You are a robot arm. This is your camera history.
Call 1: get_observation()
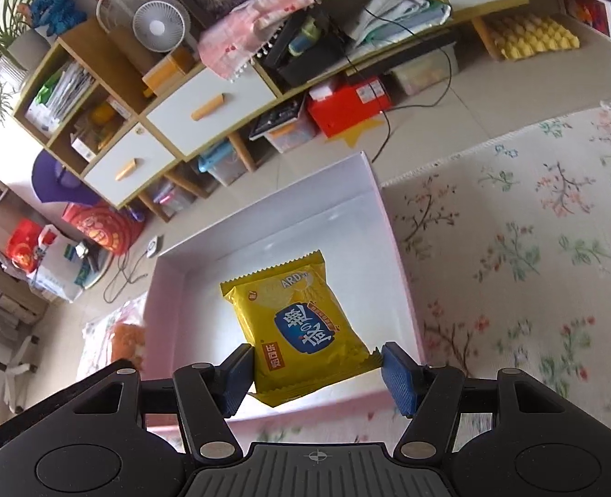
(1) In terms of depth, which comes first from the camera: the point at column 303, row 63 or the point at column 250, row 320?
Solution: The point at column 250, row 320
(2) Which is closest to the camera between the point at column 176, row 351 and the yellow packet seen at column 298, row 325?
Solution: The yellow packet seen at column 298, row 325
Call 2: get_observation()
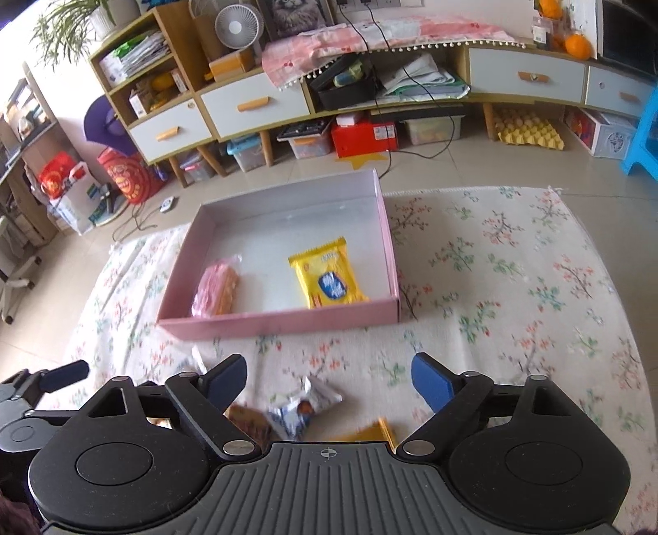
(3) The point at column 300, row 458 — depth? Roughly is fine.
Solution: About 5 centimeters
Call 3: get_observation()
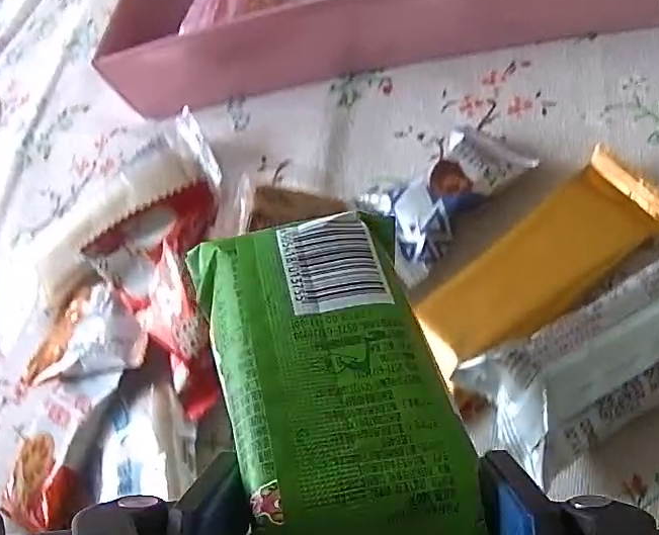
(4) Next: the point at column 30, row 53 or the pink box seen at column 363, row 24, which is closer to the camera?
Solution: The pink box seen at column 363, row 24
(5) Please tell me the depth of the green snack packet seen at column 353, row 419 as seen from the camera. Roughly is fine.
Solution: About 12 centimeters
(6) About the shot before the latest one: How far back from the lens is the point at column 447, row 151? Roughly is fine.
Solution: About 97 centimeters
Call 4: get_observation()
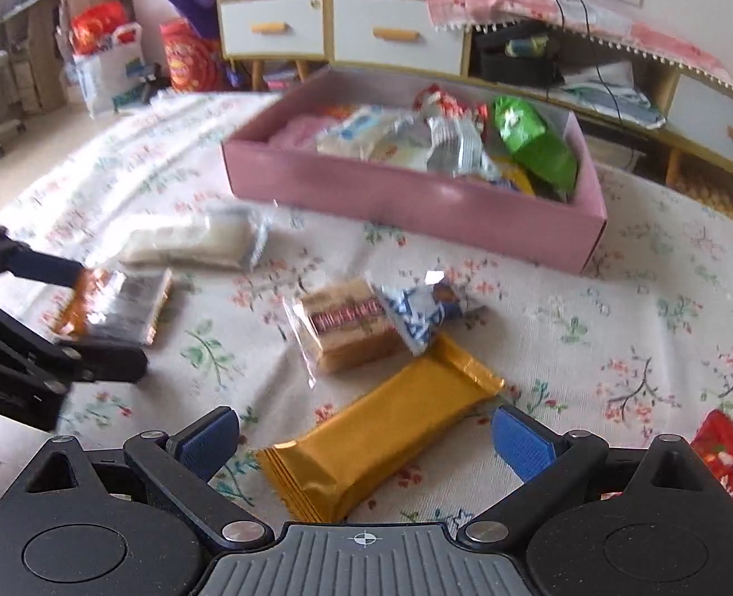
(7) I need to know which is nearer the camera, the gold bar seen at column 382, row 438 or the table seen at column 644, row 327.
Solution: The gold bar
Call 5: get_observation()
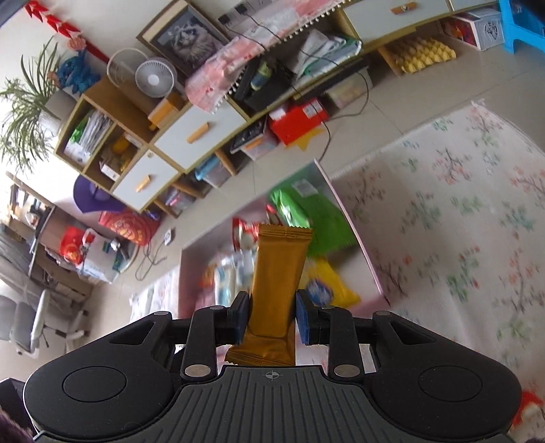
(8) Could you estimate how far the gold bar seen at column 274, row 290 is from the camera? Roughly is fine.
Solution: About 12 centimeters
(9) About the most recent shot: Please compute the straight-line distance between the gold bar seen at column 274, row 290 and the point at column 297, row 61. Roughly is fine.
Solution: About 96 centimeters
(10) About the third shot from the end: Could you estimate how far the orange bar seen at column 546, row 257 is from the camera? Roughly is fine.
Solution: About 23 centimeters
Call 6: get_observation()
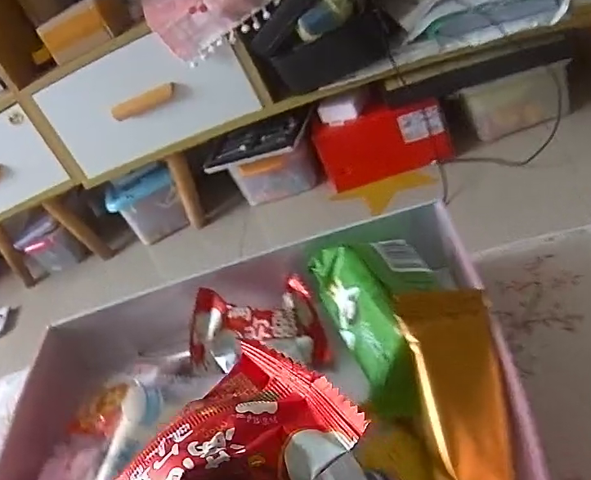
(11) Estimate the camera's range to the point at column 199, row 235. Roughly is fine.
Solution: About 118 centimeters
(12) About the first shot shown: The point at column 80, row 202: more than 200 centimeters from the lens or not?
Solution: No
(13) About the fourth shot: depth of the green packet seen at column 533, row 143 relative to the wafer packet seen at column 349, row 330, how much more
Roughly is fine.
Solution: About 10 centimeters
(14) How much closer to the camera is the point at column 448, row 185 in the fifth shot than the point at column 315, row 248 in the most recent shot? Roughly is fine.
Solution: 10 centimeters
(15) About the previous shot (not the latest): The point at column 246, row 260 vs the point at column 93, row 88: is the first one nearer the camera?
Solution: Yes
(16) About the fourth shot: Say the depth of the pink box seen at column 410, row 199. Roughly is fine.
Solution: About 25 centimeters
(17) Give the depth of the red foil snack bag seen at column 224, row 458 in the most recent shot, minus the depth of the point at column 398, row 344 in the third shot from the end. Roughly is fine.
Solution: -8 centimeters
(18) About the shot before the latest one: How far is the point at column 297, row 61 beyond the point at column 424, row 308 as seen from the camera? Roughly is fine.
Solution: About 60 centimeters
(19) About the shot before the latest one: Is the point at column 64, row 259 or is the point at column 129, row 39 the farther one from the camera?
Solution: The point at column 64, row 259
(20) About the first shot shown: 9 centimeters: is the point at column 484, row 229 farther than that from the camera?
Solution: Yes
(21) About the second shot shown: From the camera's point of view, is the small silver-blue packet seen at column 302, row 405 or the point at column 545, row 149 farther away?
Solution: The point at column 545, row 149
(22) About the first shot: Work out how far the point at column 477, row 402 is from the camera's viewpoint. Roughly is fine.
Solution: About 8 centimeters
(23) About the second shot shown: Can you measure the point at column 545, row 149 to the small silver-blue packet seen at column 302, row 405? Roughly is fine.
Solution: About 122 centimeters
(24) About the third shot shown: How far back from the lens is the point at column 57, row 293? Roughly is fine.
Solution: About 32 centimeters
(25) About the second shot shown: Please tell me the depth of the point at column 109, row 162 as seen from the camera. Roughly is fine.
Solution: About 113 centimeters
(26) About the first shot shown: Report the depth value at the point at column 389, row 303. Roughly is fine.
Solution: About 24 centimeters
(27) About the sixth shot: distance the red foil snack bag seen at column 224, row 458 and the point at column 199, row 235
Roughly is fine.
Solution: About 108 centimeters
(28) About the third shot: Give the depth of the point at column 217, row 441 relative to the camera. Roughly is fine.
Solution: About 25 centimeters
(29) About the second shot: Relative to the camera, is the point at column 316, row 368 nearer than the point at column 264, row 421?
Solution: No
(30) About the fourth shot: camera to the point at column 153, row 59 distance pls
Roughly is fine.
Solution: About 140 centimeters
